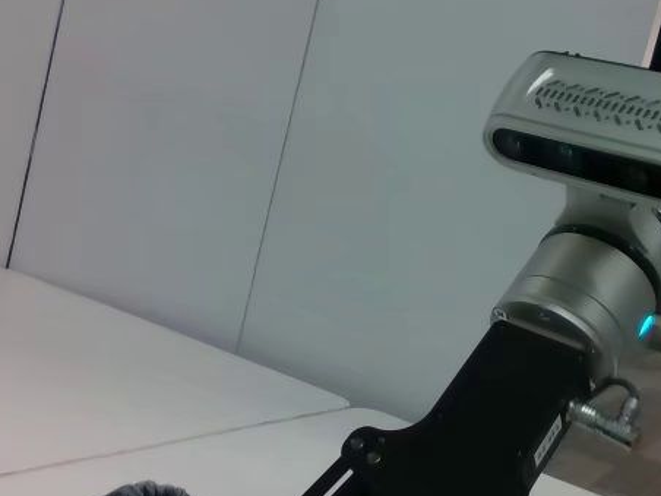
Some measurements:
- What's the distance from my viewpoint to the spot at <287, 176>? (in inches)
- 41.3 inches
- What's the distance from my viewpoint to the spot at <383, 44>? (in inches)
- 39.1 inches
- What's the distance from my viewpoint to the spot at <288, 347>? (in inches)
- 40.8 inches
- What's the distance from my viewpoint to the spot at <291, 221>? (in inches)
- 41.0 inches
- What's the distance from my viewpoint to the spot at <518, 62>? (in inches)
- 36.0 inches
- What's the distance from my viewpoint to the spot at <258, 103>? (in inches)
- 42.3 inches
